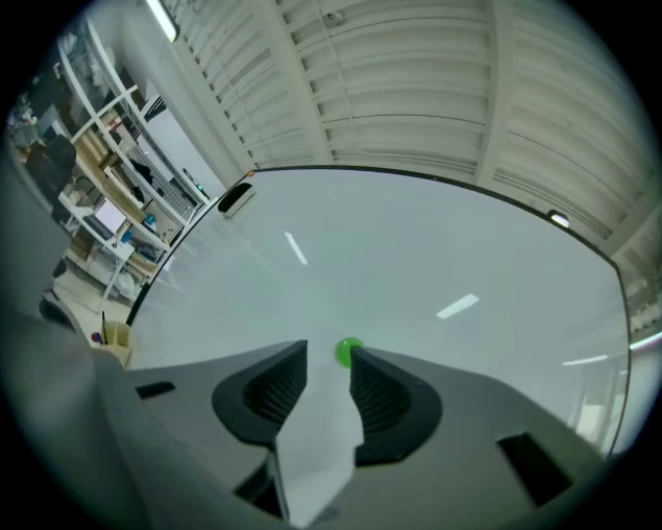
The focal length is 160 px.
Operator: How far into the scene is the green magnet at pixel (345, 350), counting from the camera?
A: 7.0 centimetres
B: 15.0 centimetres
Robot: B
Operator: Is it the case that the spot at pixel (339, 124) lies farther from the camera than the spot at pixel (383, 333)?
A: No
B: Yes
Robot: B
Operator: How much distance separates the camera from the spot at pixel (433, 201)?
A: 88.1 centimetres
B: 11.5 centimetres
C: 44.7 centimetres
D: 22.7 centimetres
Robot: D
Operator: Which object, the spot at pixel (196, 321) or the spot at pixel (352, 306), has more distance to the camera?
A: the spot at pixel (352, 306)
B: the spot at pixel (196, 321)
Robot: B
